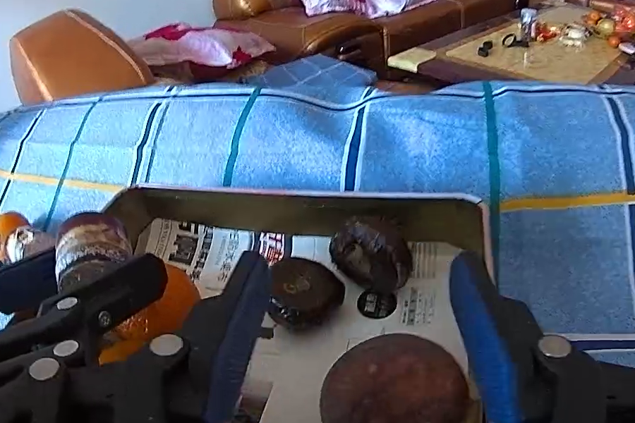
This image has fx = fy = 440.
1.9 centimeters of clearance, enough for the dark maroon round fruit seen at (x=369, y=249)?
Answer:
No.
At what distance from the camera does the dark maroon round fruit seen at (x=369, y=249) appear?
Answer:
Around 19.2 centimeters.
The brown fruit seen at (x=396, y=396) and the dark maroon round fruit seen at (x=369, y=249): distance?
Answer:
Straight line: 8.3 centimeters.
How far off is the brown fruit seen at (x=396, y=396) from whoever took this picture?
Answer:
The camera is 11.3 centimeters from the brown fruit seen at (x=396, y=396).
